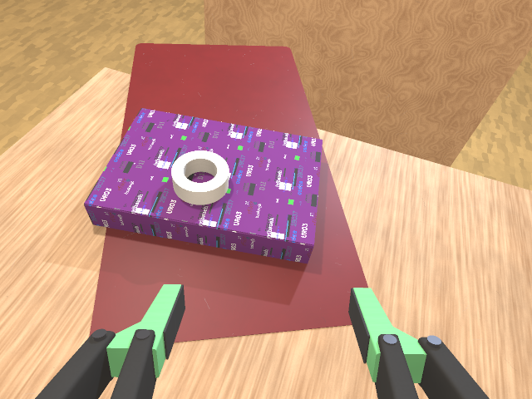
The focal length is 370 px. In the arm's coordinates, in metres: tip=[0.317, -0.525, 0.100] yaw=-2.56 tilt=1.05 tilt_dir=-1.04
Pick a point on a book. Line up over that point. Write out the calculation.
Book: pixel (251, 201)
Going straight down, the gripper lands at: (246, 387)
Offset right in the picture ≈ -0.005 m
Offset up in the picture ≈ 0.159 m
Picture right, in the arm's axes = (cos(yaw), sin(yaw)) = (cos(-2.56), sin(-2.56)) = (-0.836, -0.549)
Picture up, in the arm's axes = (-sin(yaw), cos(yaw)) = (0.549, -0.836)
Move = offset right × picture right + offset up × picture up = -0.005 × (-0.836, -0.549) + 0.159 × (0.549, -0.836) = (0.091, -0.130) m
New position = tip + move = (0.317, -0.525) + (0.091, -0.130) = (0.408, -0.655) m
Distance to move = √(0.091² + (-0.130)²) = 0.159 m
Lined up already (within 0.02 m)? 0.159 ≥ 0.02, so no
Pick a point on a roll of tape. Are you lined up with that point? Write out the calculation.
Roll of tape: pixel (200, 165)
Going straight down, the gripper lands at: (246, 387)
Offset right in the picture ≈ -0.058 m
Offset up in the picture ≈ 0.192 m
Picture right, in the arm's axes = (cos(yaw), sin(yaw)) = (cos(-2.56), sin(-2.56)) = (-0.836, -0.549)
Picture up, in the arm's axes = (-sin(yaw), cos(yaw)) = (0.549, -0.836)
Move = offset right × picture right + offset up × picture up = -0.058 × (-0.836, -0.549) + 0.192 × (0.549, -0.836) = (0.154, -0.129) m
New position = tip + move = (0.317, -0.525) + (0.154, -0.129) = (0.471, -0.654) m
Distance to move = √(0.154² + (-0.129)²) = 0.201 m
Lined up (within 0.02 m)? 0.201 ≥ 0.02, so no
